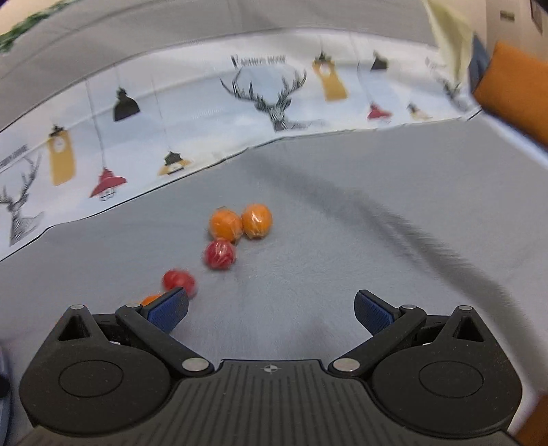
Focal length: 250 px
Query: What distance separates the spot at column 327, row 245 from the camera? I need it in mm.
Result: 252 millimetres
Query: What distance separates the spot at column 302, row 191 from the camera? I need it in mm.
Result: 323 millimetres
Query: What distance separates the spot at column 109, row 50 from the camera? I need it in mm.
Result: 335 millimetres
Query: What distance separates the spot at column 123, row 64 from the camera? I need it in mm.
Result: 359 millimetres
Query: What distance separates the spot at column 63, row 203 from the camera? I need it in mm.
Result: 365 millimetres
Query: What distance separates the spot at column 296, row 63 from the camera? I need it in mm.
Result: 472 millimetres
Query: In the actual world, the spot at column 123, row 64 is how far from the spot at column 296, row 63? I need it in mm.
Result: 363 millimetres
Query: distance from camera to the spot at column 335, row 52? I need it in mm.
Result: 482 millimetres
